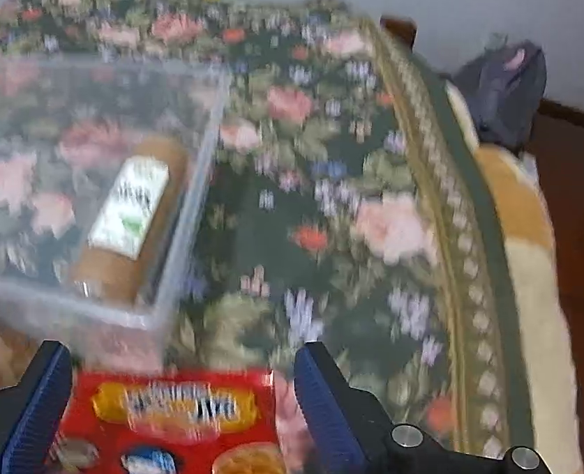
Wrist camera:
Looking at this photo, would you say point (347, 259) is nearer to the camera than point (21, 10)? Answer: yes
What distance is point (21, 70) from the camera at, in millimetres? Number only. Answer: 221
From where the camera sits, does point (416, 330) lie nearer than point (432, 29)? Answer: yes
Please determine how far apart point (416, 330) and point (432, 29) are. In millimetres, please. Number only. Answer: 1439
